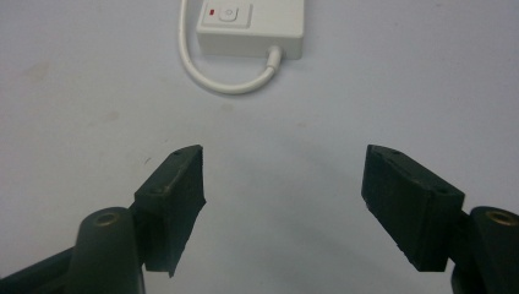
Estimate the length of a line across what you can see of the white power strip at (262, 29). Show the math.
True size ~ 8.2 cm
Edges: (197, 29), (302, 29)
Size in the image = 302 - 197 = 105 px
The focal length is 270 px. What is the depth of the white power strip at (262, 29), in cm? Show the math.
Depth = focal length * true size / size in the image = 270 * 8.2 / 105 = 21.1 cm
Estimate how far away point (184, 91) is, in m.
0.213
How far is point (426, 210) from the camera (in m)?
0.069
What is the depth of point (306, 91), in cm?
21.0
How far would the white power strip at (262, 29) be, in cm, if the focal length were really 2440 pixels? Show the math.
Depth = focal length * true size / size in the image = 2440 * 8.2 / 105 = 190.6 cm
